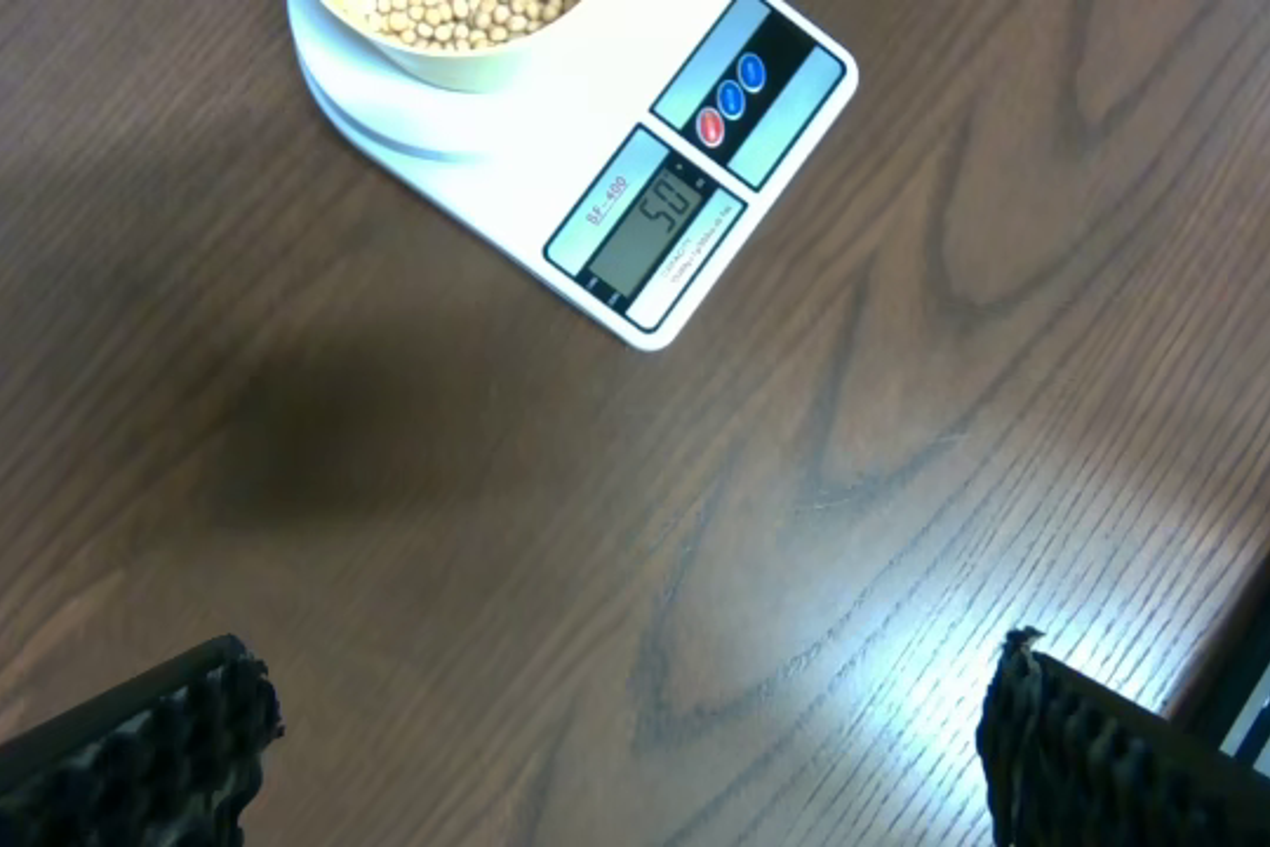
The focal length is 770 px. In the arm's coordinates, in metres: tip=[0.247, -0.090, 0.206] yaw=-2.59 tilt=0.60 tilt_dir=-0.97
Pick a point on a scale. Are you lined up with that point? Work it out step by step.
Scale: pixel (612, 168)
Spot straight below the gripper: (646, 582)
Offset right in the image ~ -0.014 m
Offset up in the image ~ 0.164 m
Image right, in the arm's axes = (cos(yaw), sin(yaw)) = (cos(-2.59), sin(-2.59)) = (-0.852, -0.524)
Image up, in the arm's axes = (-sin(yaw), cos(yaw)) = (0.524, -0.852)
Move = offset right * image right + offset up * image up = -0.014 * (-0.852, -0.524) + 0.164 * (0.524, -0.852) = (0.098, -0.132) m
Goal = tip + move = (0.247, -0.090) + (0.098, -0.132) = (0.345, -0.222) m
Length of the move = sqrt(0.098**2 + (-0.132)**2) = 0.164 m
Lined up (within 0.02 m)? 0.164 >= 0.02, so no
